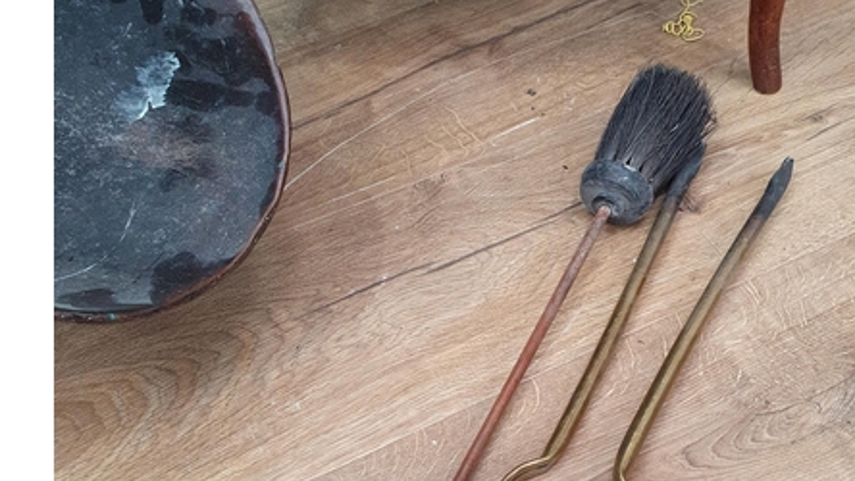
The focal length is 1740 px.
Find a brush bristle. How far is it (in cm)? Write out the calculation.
Location: (657, 124)
Edge pixels: (626, 166), (694, 75)
Apparent size = sqrt((694 - 626)**2 + (166 - 75)**2) = 114 px
Physical size ~ 7.2 cm
Depth = focal length * physical size / apparent size = 1740 * 7.2 / 114 = 109.9 cm
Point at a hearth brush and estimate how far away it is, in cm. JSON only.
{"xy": [613, 197], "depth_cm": 107.4}
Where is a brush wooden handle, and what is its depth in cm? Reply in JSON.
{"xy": [509, 391], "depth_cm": 98.7}
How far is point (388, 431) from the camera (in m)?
1.00
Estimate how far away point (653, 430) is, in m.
0.99
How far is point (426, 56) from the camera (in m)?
1.25
